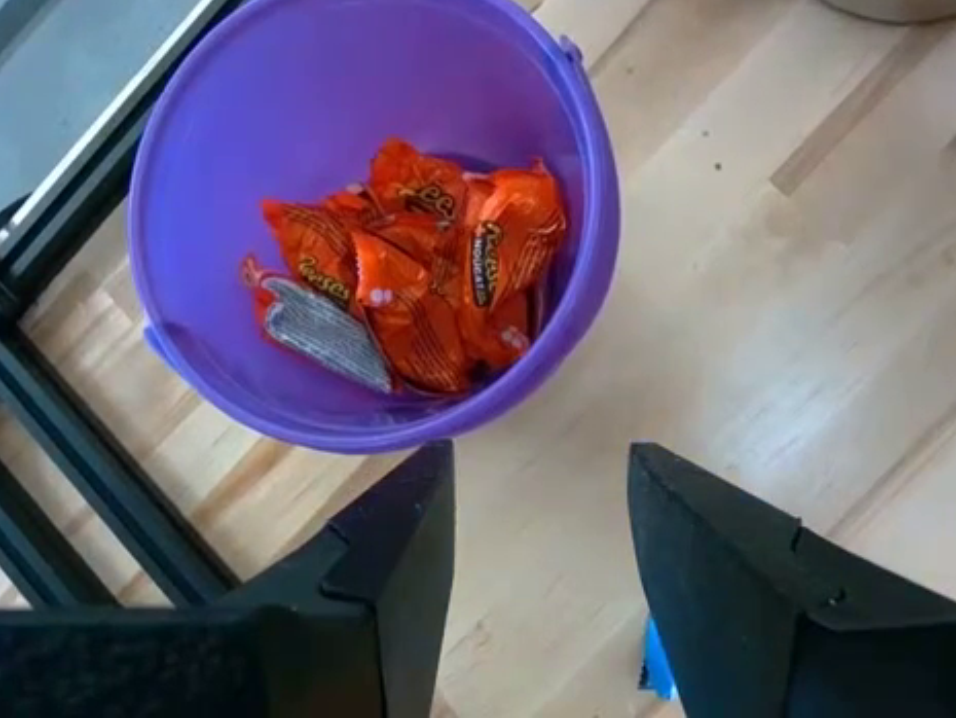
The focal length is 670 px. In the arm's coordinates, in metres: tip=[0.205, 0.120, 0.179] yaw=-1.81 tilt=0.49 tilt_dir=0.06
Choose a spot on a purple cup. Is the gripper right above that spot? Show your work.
Purple cup: pixel (241, 153)
Going straight down, the gripper lands at: (574, 445)
Error right in the picture ≈ -0.115 m
Error up in the picture ≈ 0.106 m
Picture right, in the arm's axes = (cos(yaw), sin(yaw)) = (cos(-1.81), sin(-1.81)) = (-0.237, -0.972)
Picture up, in the arm's axes = (-sin(yaw), cos(yaw)) = (0.972, -0.237)
Move = error right × picture right + error up × picture up = -0.115 × (-0.237, -0.972) + 0.106 × (0.972, -0.237) = (0.130, 0.087) m
New position = tip + move = (0.205, 0.120) + (0.130, 0.087) = (0.335, 0.207) m
Distance to move = √(0.130² + 0.087²) = 0.156 m
Lined up (within 0.02 m)? 0.156 ≥ 0.02, so no
